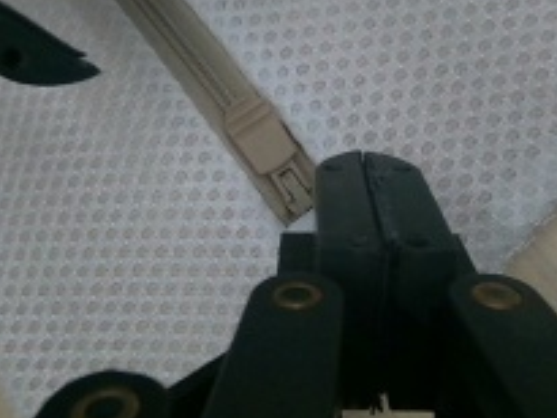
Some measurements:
<question>Camera distance of the surface at (58, 131)? Answer in millimetres. A rough figure will do.</question>
<answer>142 millimeters</answer>
<question>dist the surface at (58, 131) to the surface at (20, 251)? Answer in millimetres. A rough figure will do.</question>
<answer>29 millimeters</answer>
<question>How far back from the lens is the surface at (20, 251)? Answer in millimetres. A rough figure will do.</question>
<answer>143 millimeters</answer>
<question>How far does the camera sit from the surface at (80, 413)? Answer in millimetres. A rough figure will do.</question>
<answer>51 millimeters</answer>
<question>Please tell me the depth of the surface at (199, 66) as seen from the camera. Answer in millimetres. A rough figure will do.</question>
<answer>136 millimeters</answer>
<question>How far does the surface at (444, 96) lie from the point of view of this shot? Answer in millimetres. A rough figure will do.</question>
<answer>126 millimeters</answer>
